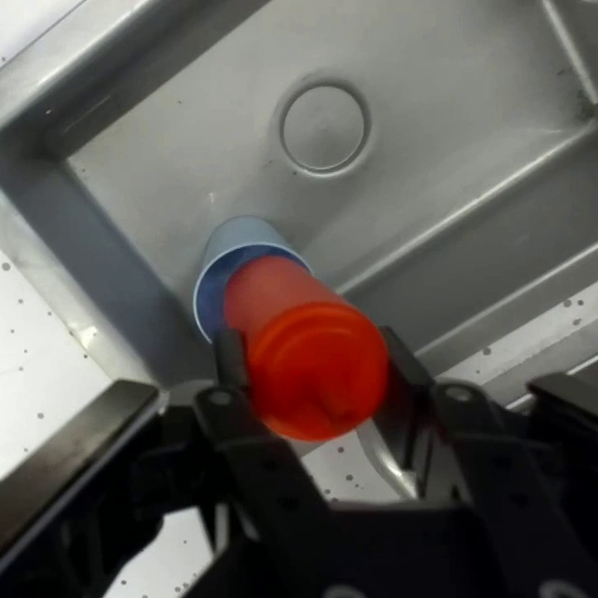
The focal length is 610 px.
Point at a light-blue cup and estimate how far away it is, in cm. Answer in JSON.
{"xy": [245, 239], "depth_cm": 23.5}
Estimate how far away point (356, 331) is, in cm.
14.4
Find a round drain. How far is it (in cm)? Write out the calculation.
Position in the image: (322, 125)
Edges: (292, 160), (355, 97)
Apparent span = sqrt((355 - 292)^2 + (160 - 97)^2) = 89 px
Actual span ≈ 3.8 cm
Depth = focal length * actual span / apparent span = 610 * 3.8 / 89 = 26.0 cm
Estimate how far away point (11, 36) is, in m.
0.201
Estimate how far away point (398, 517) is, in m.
0.095
